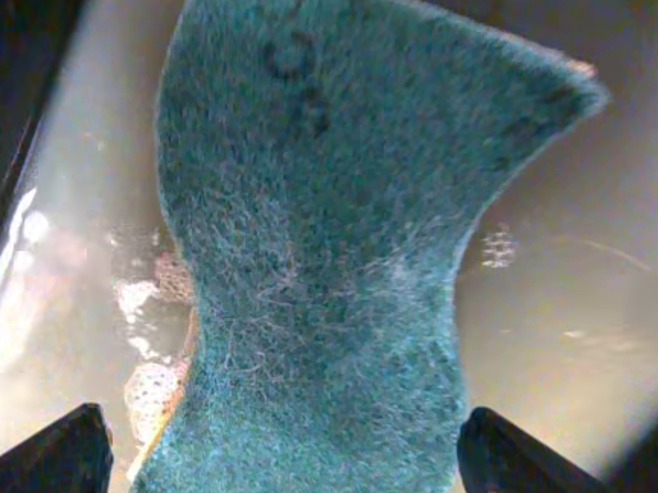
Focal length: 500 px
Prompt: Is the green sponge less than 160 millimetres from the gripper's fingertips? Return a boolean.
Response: true

